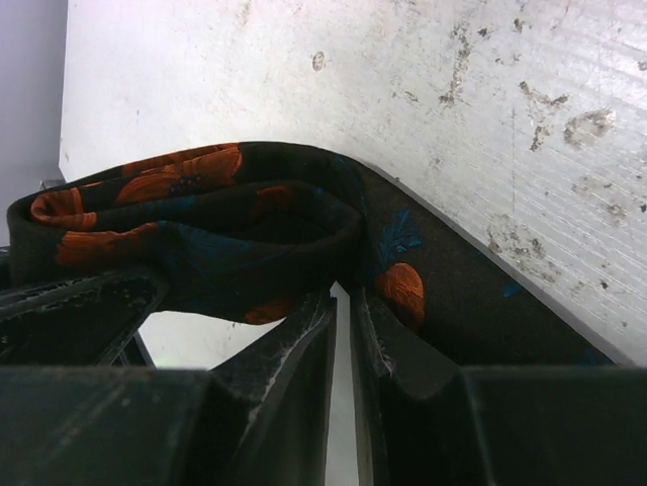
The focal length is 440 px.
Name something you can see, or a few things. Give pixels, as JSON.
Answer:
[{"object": "folded tie", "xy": [228, 208]}]

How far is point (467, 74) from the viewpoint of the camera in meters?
0.118

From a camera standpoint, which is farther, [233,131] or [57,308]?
[233,131]

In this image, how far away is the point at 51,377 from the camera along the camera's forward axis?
0.034 m

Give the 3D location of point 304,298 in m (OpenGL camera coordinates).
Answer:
(-0.006, -0.017, -0.136)

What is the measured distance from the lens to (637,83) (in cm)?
8.8

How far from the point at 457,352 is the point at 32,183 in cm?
57.0

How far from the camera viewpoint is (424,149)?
0.131 metres

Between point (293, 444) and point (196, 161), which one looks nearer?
point (293, 444)

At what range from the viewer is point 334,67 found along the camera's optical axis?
15.7 cm

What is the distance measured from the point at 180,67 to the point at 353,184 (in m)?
0.161

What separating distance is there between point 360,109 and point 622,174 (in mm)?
84

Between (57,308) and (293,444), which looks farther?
(57,308)

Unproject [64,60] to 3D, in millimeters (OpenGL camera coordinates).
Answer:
(-272, 192, -474)

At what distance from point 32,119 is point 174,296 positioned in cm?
47.7

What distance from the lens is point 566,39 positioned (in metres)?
0.098

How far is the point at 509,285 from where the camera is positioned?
0.361 feet

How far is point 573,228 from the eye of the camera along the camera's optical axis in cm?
10.0
